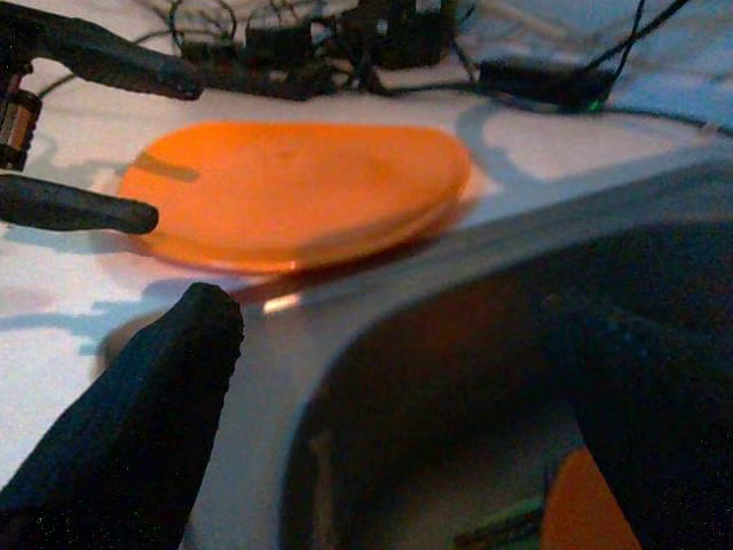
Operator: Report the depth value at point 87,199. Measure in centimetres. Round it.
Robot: 18 centimetres.
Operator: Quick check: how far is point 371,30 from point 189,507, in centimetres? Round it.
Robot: approx 65 centimetres
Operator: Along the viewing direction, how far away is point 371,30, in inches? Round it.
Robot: The depth is 24 inches.
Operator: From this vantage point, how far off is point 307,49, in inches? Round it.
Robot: It's roughly 21 inches from the lens.
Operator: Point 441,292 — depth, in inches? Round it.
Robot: It's roughly 9 inches from the lens.
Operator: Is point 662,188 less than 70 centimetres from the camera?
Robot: yes
